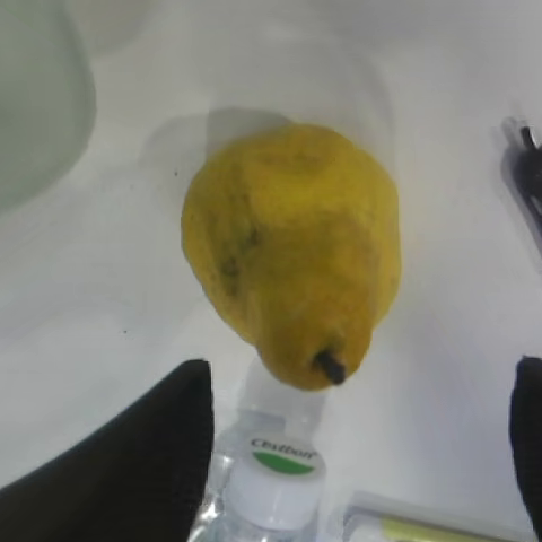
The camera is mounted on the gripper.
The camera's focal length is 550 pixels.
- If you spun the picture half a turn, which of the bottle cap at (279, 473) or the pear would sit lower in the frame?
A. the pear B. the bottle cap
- A.
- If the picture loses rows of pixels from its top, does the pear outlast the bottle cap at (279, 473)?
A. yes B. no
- B.
